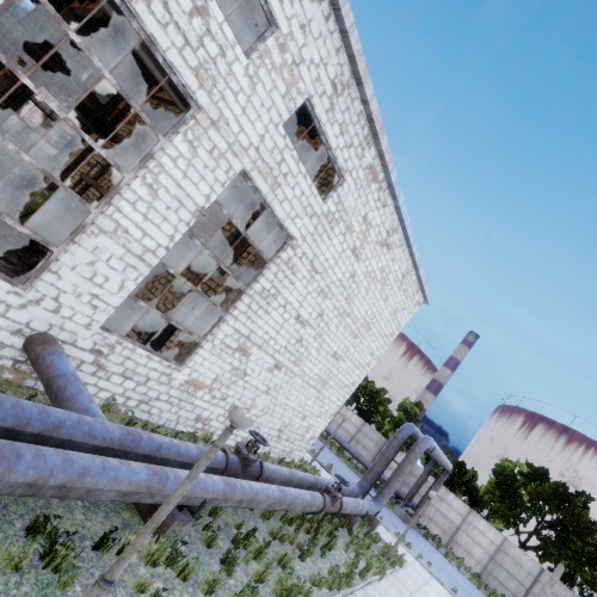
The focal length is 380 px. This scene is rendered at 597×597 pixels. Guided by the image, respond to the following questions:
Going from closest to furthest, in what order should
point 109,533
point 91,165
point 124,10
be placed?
point 109,533
point 124,10
point 91,165

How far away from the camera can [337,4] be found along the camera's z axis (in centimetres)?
933

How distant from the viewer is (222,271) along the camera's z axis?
14.8 m

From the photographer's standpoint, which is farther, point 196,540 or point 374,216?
point 374,216

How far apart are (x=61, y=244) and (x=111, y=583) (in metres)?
6.55

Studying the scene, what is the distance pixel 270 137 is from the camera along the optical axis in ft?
32.7

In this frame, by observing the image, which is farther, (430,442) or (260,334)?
(430,442)

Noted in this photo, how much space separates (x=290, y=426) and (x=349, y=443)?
2091 cm

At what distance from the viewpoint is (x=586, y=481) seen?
233 feet

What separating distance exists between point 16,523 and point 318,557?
27.6ft

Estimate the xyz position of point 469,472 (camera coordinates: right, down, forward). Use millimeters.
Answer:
(15375, 15580, 31955)

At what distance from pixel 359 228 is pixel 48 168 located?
63.1 ft

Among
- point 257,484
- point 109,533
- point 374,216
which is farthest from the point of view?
point 374,216

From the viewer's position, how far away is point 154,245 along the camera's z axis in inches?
362

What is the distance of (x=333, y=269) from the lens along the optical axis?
14.0 meters

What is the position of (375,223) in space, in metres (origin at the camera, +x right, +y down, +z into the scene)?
(2.94, -2.76, 14.43)

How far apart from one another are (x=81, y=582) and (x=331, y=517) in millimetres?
10802

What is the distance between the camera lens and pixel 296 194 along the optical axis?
1129 centimetres

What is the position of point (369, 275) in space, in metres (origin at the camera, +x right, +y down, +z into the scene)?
(2.98, -0.92, 15.72)

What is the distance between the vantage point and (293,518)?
37.4 feet

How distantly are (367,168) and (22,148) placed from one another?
161 feet

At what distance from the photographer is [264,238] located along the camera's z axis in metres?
13.9

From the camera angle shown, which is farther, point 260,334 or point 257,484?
point 260,334
